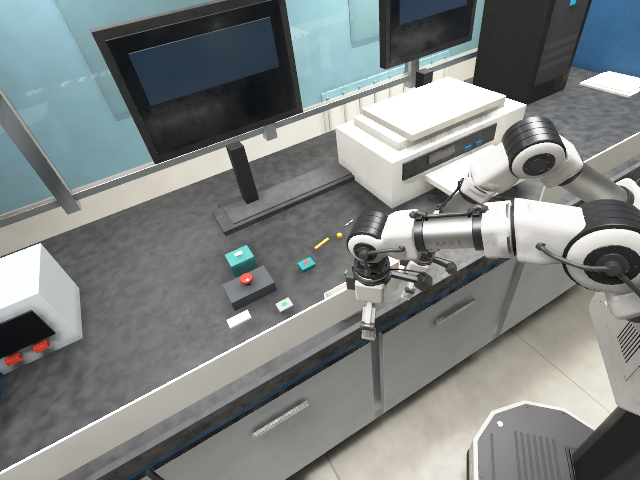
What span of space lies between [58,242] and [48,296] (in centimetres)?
65.2

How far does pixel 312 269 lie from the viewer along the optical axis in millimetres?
1359

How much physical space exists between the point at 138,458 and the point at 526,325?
197.8 cm

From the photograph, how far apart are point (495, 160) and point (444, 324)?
2.906 feet

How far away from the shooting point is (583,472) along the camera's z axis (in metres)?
1.26

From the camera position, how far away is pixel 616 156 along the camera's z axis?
53.85 inches

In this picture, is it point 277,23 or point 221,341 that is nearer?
point 221,341

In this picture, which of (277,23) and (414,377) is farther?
(414,377)

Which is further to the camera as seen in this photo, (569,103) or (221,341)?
(569,103)

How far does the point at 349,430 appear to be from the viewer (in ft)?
5.18

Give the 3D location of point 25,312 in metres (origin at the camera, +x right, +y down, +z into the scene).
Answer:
(-0.870, 0.214, 1.098)

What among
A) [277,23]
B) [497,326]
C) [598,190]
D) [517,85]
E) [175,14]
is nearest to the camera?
[598,190]

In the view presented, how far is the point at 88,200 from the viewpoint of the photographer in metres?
2.86

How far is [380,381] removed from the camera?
1517 millimetres

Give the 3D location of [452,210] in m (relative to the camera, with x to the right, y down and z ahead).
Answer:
(0.304, -0.068, 0.854)

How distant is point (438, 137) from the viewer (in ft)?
4.96

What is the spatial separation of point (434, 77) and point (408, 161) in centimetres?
290.3

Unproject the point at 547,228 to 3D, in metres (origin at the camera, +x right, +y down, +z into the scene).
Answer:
(0.280, -0.014, 0.458)

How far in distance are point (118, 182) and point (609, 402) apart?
8.732 feet

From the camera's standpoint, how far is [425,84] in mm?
1867

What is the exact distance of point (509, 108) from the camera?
1621mm

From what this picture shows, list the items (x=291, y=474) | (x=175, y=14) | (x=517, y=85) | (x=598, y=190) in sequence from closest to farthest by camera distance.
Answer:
(x=598, y=190) → (x=175, y=14) → (x=291, y=474) → (x=517, y=85)

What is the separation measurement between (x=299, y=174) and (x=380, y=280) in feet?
4.21
